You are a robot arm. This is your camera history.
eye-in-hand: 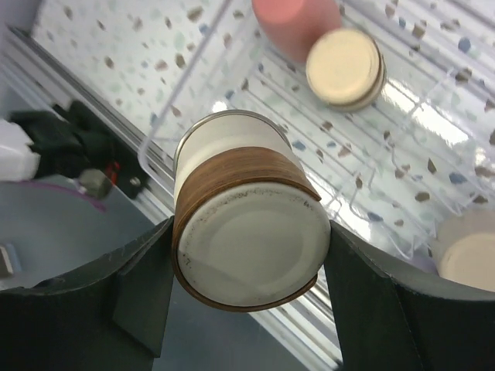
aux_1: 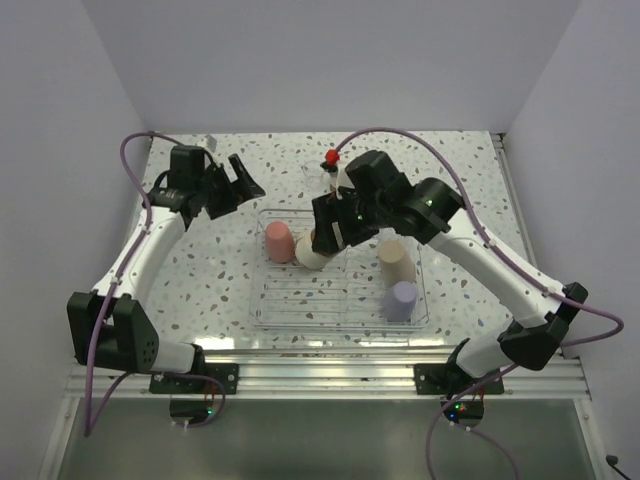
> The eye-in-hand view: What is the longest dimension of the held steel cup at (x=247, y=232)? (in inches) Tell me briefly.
About 4.3 inches, I think.
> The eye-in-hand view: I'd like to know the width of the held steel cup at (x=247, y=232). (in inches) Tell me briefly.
Roughly 2.4 inches.
